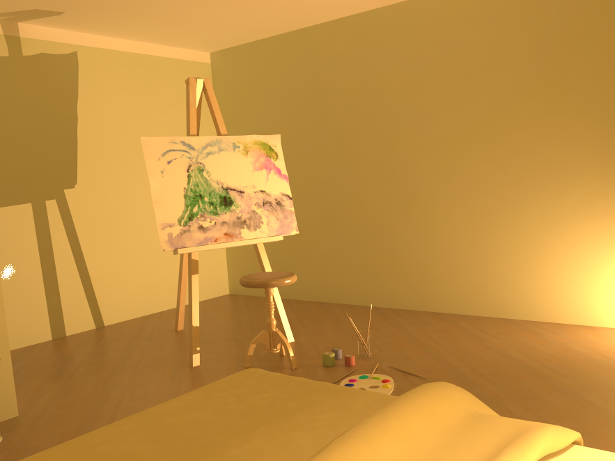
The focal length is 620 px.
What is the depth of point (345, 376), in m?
3.456
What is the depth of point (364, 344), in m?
3.765
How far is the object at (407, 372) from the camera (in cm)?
346.7
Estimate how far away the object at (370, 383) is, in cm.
330.2
